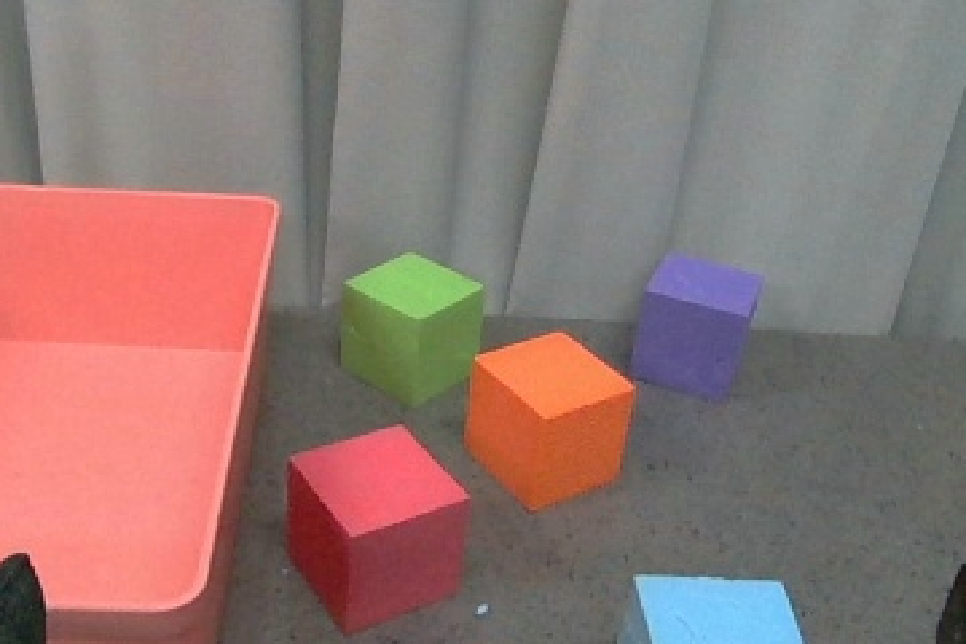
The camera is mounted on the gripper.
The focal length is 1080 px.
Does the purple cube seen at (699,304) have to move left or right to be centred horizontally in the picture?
left

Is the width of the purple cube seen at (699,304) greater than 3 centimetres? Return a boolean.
true

